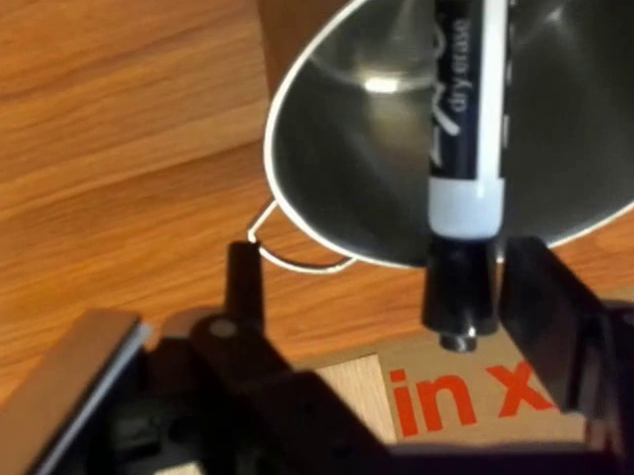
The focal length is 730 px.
Depth order question: does point (13, 420) come after point (441, 188) going away from the camera? Return JSON. -> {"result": false}
Has the black marker near (461, 75) got more than 37 cm of space between it and the camera? Return JSON. -> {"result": false}
